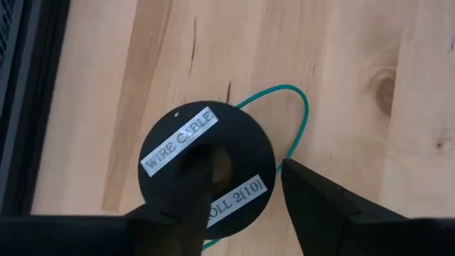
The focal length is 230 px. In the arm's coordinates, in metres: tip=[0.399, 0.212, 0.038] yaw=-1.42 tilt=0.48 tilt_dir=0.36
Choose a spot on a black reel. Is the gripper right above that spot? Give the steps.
Black reel: pixel (245, 139)
Spot straight below the gripper: (250, 170)
Error right in the image ~ -0.002 m
Error up in the image ~ 0.014 m
Image right, in the arm's axes = (cos(yaw), sin(yaw)) = (cos(-1.42), sin(-1.42)) = (0.150, -0.989)
Image up, in the arm's axes = (-sin(yaw), cos(yaw)) = (0.989, 0.150)
Move = error right * image right + error up * image up = -0.002 * (0.150, -0.989) + 0.014 * (0.989, 0.150) = (0.014, 0.004) m
Target = tip + move = (0.399, 0.212) + (0.014, 0.004) = (0.413, 0.216) m
Length of the move = sqrt(0.014**2 + 0.004**2) = 0.015 m
Lined up (within 0.02 m)? 0.015 < 0.02, so yes
